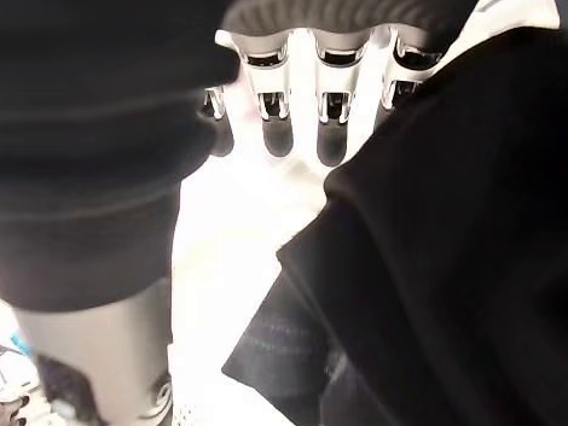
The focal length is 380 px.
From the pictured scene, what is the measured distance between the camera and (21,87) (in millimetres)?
48

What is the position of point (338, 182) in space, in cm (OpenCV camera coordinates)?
(1.5, -0.8, 10.2)

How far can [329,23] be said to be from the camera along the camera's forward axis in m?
0.08

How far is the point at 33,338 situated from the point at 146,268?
0.03 meters

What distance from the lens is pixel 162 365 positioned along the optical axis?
0.301 ft

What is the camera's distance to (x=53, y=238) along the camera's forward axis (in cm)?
6.2

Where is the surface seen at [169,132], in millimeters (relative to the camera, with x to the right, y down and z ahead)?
(-18, -13, 61)

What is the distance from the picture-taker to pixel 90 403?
86mm

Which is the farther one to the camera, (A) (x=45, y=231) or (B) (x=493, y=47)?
(B) (x=493, y=47)

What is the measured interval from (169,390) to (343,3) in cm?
9.9

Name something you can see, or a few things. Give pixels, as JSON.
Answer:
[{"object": "black cloth", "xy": [517, 267]}]

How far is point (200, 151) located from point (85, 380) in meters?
0.06

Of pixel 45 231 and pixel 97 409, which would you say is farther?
pixel 97 409

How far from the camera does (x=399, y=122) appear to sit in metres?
0.10

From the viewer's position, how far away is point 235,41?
0.350ft

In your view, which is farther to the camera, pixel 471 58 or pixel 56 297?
pixel 471 58

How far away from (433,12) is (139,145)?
6.2cm

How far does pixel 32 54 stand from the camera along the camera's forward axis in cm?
4.6
